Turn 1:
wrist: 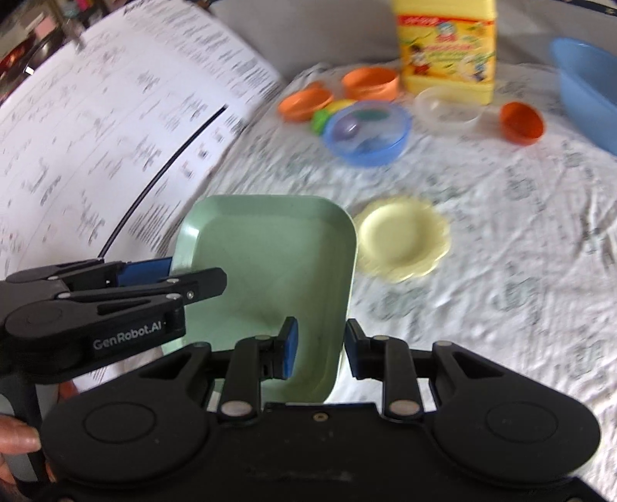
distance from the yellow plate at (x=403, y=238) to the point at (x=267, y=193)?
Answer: 18.6 centimetres.
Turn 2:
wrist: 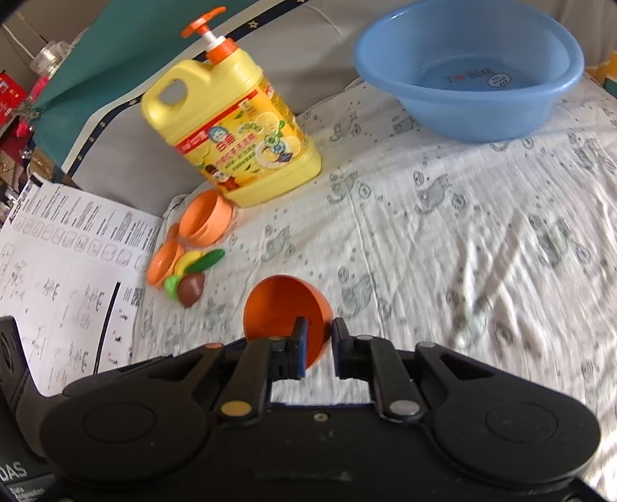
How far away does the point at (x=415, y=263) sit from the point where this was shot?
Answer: 24.8 centimetres.
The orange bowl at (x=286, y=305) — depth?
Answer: 17.0 centimetres.
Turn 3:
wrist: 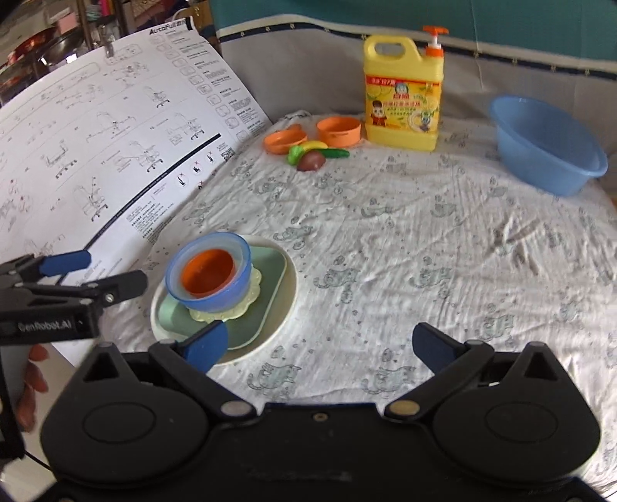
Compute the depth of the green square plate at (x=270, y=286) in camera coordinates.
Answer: 32.0 centimetres.
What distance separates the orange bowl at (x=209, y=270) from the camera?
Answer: 32.0 centimetres.
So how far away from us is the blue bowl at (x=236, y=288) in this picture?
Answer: 28.3 centimetres.
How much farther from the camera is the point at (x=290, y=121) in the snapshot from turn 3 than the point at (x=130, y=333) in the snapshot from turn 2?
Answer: 18.7 centimetres.
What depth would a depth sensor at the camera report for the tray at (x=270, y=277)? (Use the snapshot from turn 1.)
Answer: 17.6 centimetres.
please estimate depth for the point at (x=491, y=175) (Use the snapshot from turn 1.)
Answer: 28.3 centimetres.
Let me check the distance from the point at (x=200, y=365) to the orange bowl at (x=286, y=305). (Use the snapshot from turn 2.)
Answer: 9.6 centimetres.
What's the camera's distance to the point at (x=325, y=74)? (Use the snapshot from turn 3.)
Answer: 63.0 centimetres.
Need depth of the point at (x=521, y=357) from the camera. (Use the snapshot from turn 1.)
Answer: 18.4 centimetres.
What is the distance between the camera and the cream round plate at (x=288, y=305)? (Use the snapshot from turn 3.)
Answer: 29.1 centimetres.
